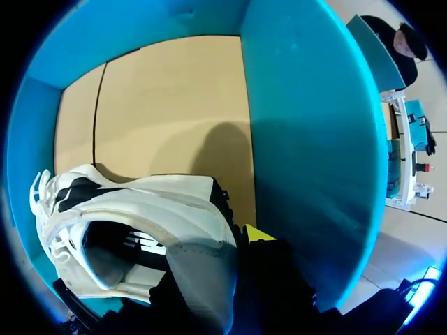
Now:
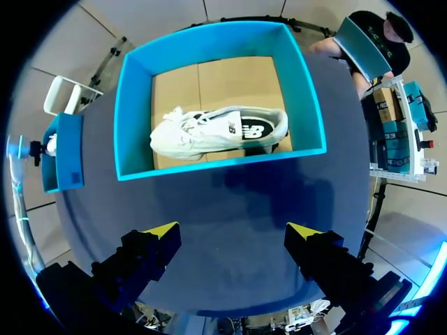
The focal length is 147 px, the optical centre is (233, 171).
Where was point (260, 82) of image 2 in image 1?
[203, 88]
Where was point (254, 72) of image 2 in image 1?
[195, 68]
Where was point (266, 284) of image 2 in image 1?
out of view
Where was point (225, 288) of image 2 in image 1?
out of view
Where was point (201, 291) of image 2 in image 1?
out of view
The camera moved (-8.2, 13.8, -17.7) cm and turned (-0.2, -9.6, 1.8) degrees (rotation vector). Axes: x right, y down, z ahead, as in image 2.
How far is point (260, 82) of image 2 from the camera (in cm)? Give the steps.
In image 1: (203, 88)
Lens distortion: too large to triangulate
Depth by eye ≈ 32.6 cm
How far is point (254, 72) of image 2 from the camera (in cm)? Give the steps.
In image 1: (195, 68)
Lens distortion: too large to triangulate
Depth by eye ≈ 32.3 cm
